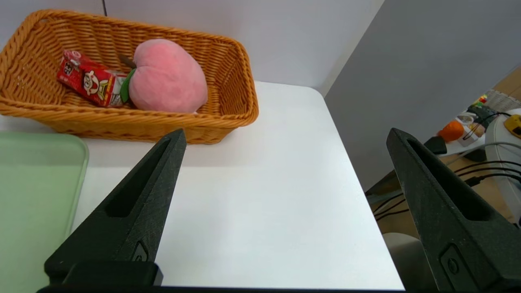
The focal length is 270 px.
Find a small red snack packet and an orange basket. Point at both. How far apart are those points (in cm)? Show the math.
Small red snack packet: at (96, 81), depth ≈ 34.2 cm
Orange basket: at (53, 31), depth ≈ 36.0 cm
Gap across the image ≈ 10.3 cm
Depth gap = 36.0 - 34.2 = 1.8 cm
Straight-line distance = √(gap across the image² + depth gap²) = √(10.3² + 1.8²) = 10.5 cm
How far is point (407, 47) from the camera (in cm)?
55.7
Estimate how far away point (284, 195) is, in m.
0.39
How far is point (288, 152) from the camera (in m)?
0.44
